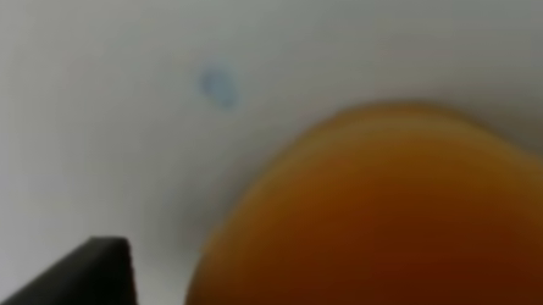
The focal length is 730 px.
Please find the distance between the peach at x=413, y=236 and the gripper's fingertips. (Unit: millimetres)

28 mm

